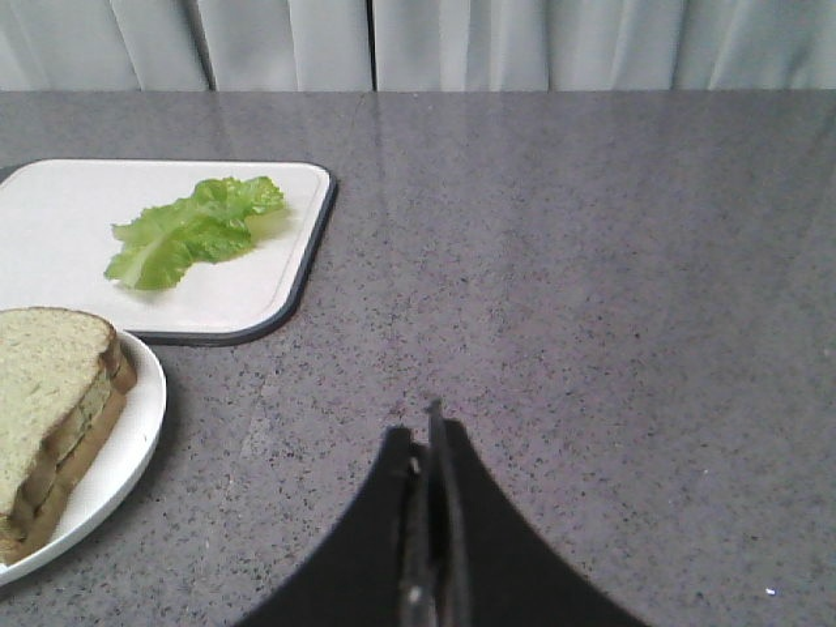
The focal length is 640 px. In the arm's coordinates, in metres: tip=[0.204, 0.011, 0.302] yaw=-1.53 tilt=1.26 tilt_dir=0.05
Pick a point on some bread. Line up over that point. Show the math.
Bread: at (46, 384)
Where the gripper would land: below the picture
Offset right in the picture ≈ -0.211 m
Offset up in the picture ≈ 0.174 m
Picture right, in the arm's axes = (cos(yaw), sin(yaw)) = (cos(-1.53), sin(-1.53)) = (0.041, -0.999)
Picture up, in the arm's axes = (-sin(yaw), cos(yaw)) = (0.999, 0.041)
Move = offset right · picture right + offset up · picture up = -0.211 · (0.041, -0.999) + 0.174 · (0.999, 0.041) = (0.165, 0.218) m
New position = tip + move = (0.204, 0.011) + (0.165, 0.218) = (0.369, 0.229) m
Distance to move = √(0.165² + 0.218²) = 0.273 m
Lined up before the move (within 0.02 m)? 0.273 ≥ 0.02, so no
